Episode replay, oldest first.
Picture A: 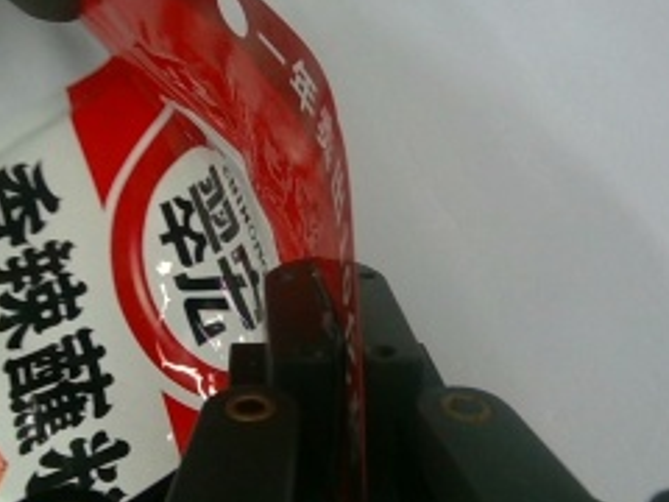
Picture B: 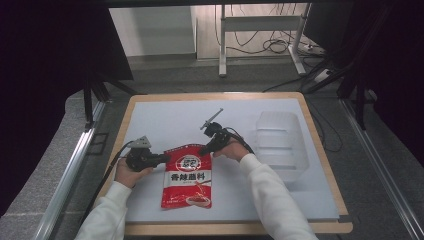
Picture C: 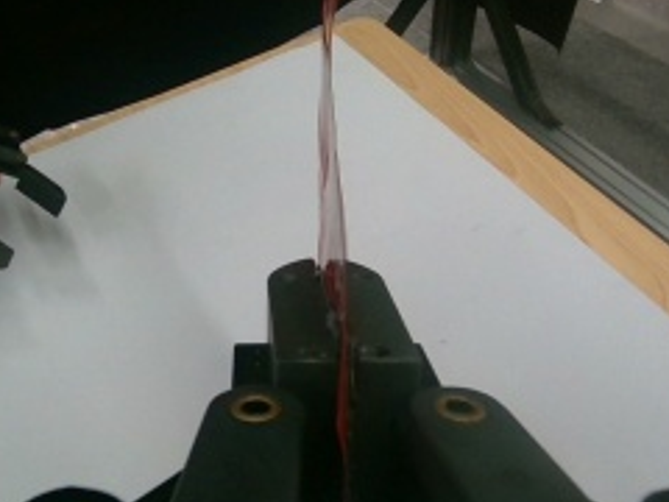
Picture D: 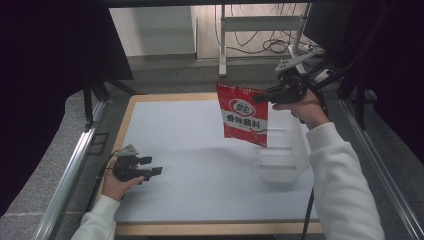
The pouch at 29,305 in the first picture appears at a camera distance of 15 cm.
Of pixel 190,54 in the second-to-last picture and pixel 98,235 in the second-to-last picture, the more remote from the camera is pixel 190,54 in the second-to-last picture.
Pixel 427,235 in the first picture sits 14 cm from the camera.
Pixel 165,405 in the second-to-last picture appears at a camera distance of 38 cm.
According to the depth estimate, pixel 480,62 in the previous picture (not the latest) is 168 cm from the camera.
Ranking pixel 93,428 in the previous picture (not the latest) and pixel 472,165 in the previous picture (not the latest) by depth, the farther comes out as pixel 472,165 in the previous picture (not the latest).
